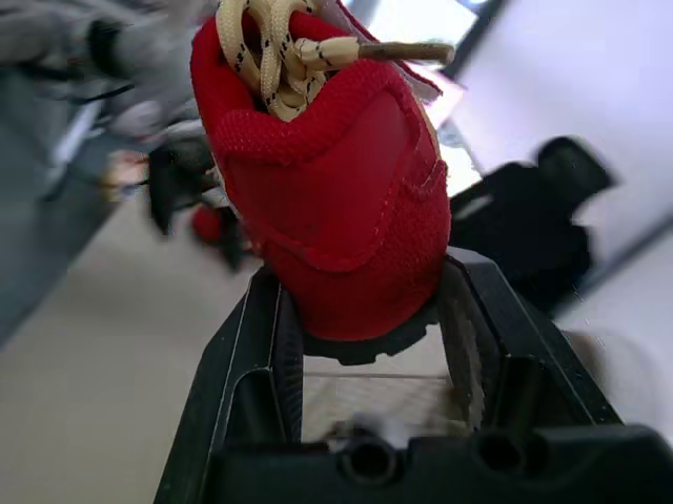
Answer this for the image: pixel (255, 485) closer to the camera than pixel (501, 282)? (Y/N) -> Y
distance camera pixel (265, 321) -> 2.8 inches
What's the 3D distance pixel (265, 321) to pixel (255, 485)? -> 1.1 inches
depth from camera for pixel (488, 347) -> 2.6 inches
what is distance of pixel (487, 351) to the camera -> 2.7 inches
